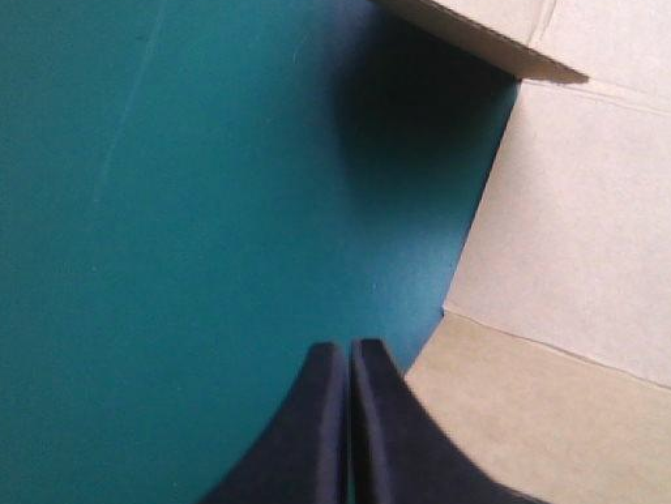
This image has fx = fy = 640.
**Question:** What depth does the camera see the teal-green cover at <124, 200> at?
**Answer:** ~0.258m

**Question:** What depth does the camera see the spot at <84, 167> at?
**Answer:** ~0.266m

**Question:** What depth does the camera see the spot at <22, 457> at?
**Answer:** ~0.233m

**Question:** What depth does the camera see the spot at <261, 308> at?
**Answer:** ~0.233m

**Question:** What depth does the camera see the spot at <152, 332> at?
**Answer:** ~0.238m

